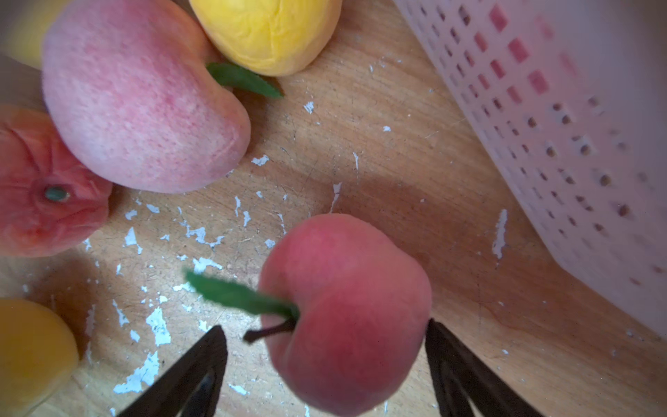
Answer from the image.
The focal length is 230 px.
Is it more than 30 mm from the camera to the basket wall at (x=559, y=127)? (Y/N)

Y

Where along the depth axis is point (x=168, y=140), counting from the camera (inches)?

Its depth is about 4 in.

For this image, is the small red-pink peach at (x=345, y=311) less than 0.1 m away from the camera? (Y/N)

Y

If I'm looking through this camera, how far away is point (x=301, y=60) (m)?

0.12 m, roughly.

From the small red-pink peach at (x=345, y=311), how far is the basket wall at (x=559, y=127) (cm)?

Just about 9 cm.

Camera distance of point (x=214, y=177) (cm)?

12 cm from the camera.

